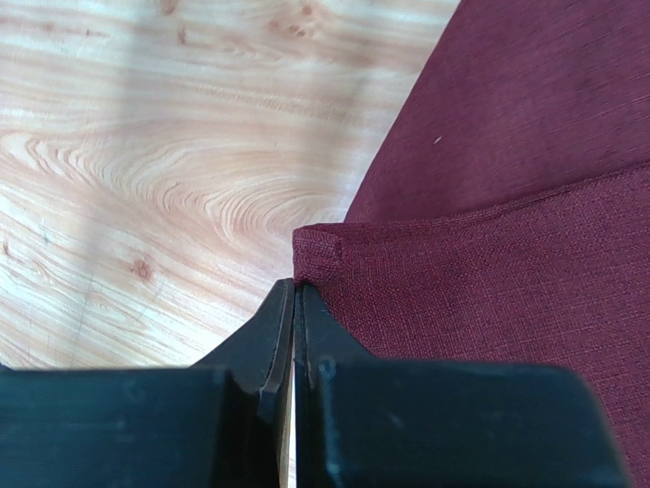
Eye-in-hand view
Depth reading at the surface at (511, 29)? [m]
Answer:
0.19m
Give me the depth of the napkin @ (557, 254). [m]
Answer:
0.18m
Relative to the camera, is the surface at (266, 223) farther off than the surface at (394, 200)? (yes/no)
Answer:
Yes
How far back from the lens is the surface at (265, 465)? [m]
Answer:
0.06m
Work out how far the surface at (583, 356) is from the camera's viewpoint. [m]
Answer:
0.18m
